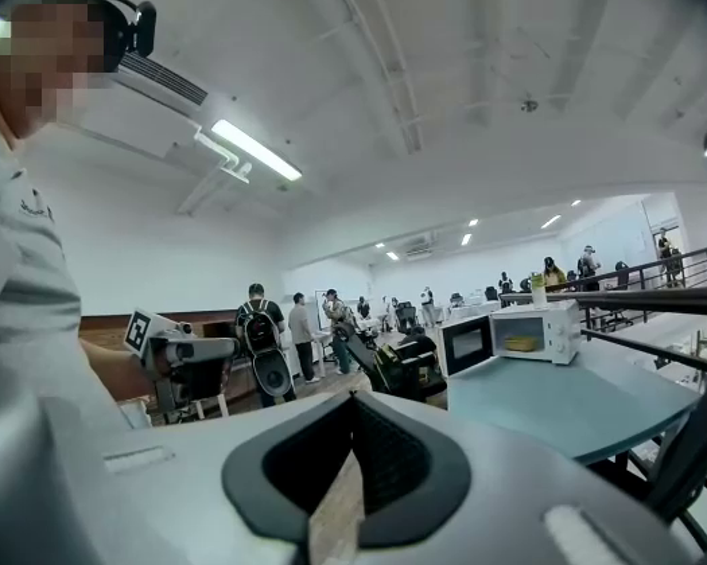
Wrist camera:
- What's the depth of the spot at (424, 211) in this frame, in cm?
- The depth is 312.3 centimetres.
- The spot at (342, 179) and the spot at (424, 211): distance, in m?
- Roughly 1.659 metres in a straight line.
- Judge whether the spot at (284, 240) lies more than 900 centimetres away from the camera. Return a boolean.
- false
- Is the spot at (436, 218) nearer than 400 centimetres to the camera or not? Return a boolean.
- true
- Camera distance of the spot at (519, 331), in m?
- I'd estimate 0.953 metres.
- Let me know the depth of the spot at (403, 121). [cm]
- The camera is 234.9 centimetres from the spot at (403, 121).
